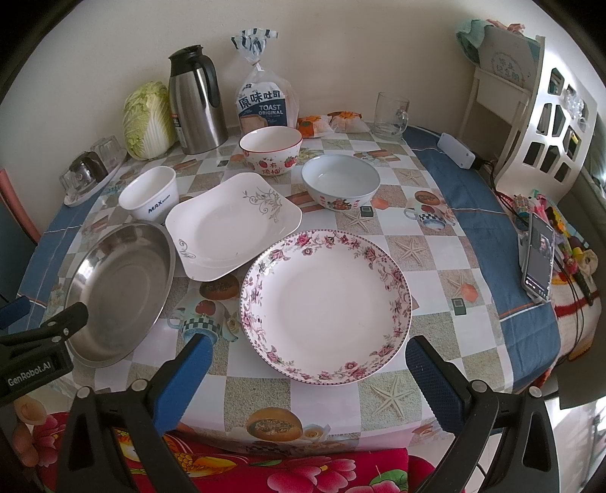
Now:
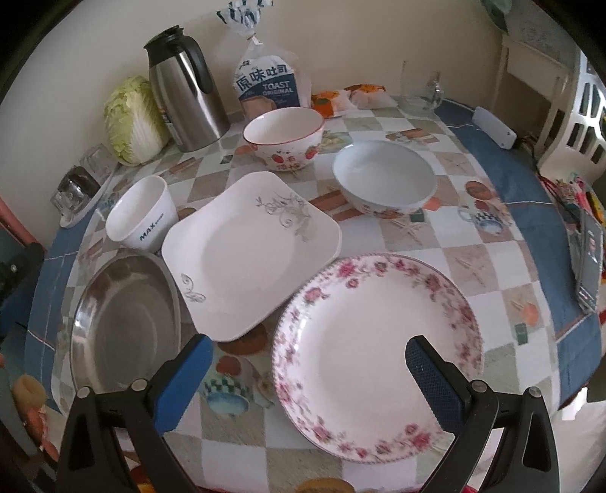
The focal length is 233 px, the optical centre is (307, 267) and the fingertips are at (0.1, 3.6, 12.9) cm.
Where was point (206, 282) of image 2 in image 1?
[198, 246]
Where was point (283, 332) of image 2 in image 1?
[251, 276]
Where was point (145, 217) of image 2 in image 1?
[155, 195]
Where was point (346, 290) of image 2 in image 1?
[302, 256]
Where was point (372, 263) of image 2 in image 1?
[323, 237]
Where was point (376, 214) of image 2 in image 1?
[329, 205]
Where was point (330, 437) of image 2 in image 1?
[280, 362]
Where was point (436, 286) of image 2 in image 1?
[373, 256]
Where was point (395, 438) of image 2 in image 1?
[336, 372]
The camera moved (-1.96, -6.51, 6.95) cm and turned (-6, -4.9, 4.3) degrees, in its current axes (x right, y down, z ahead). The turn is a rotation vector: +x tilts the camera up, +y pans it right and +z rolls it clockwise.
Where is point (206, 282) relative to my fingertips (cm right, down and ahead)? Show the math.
In image 1: (198, 246)
Lens distortion: small
Corrected for the turn = (198, 246) rotated by (6, 4.9, -4.3) degrees = (218, 230)
Shift in y = 230 - 282 = -52 px
Pixels from centre = 230 - 267 = -37 px
Depth = (focal length × move down - pixels from centre × move ahead) / shift = (233 × (-6.51) - (-37) × 6.95) / (-52) = (-1516.83 - (-257.15)) / (-52) = -1259.68 / (-52) = 24.2 cm
Right of the camera ≈ -11.1 cm
Down from the camera ≈ 1.7 cm
Offset = (right, down, depth) - fingertips = (-11.1, 1.7, 24.2) - (0.1, 3.6, 12.9) = (-11.2, -1.9, 11.3) cm
If I closed now, would that point be between the fingertips? no
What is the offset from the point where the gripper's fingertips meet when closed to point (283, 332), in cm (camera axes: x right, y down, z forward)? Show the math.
In image 1: (251, 276)
Lens distortion: small
Corrected for the turn = (251, 276) rotated by (6, 4.9, -4.3) degrees = (272, 255)
Shift in y = 255 - 332 = -77 px
Pixels from centre = 255 - 267 = -12 px
Depth = (focal length × move down - pixels from centre × move ahead) / shift = (233 × (-6.51) - (-12) × 6.95) / (-77) = (-1516.83 - (-83.4)) / (-77) = -1433.43 / (-77) = 18.6 cm
Right of the camera ≈ -1.9 cm
Down from the camera ≈ 5.4 cm
Offset = (right, down, depth) - fingertips = (-1.9, 5.4, 18.6) - (0.1, 3.6, 12.9) = (-2.0, 1.8, 5.7) cm
If I closed now, would that point be between the fingertips? no
